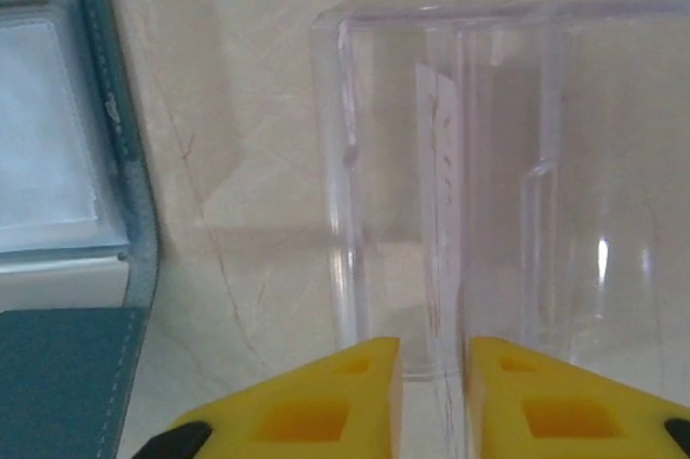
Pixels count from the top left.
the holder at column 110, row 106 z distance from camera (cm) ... 14.1
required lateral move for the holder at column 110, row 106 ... left
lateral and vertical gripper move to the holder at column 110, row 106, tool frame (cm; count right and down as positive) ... -8.5, -2.4
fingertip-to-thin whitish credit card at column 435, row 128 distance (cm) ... 6.5
